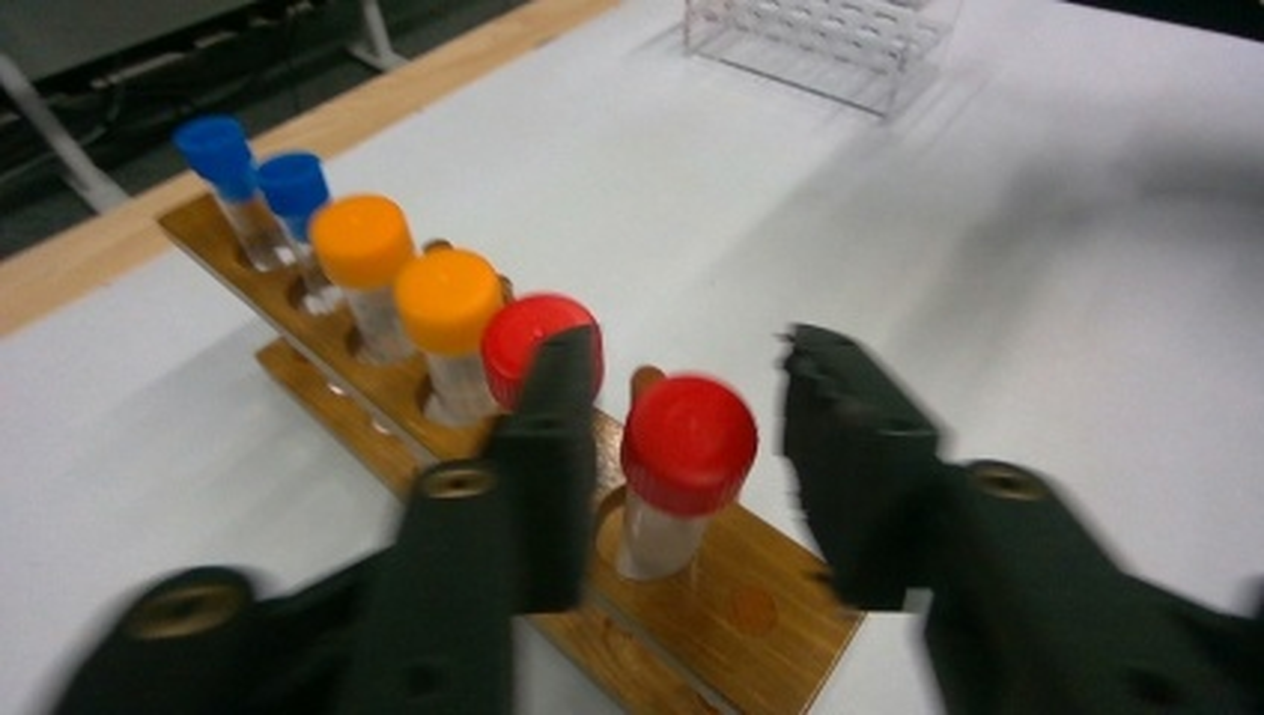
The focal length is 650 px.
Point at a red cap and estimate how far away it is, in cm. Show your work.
Position in the image: (690, 436)
Opposite edges: (661, 506), (714, 383)
Size in the image = √((714 - 661)² + (506 - 383)²) = 134 px
Real size ≈ 1.8 cm
Depth = focal length · real size / size in the image = 650 · 1.8 / 134 = 8.7 cm
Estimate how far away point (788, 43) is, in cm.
43.9
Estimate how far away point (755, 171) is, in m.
0.36
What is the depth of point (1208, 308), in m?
0.29
